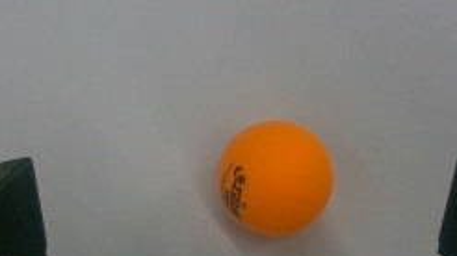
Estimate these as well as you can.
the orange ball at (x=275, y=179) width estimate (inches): 1.5
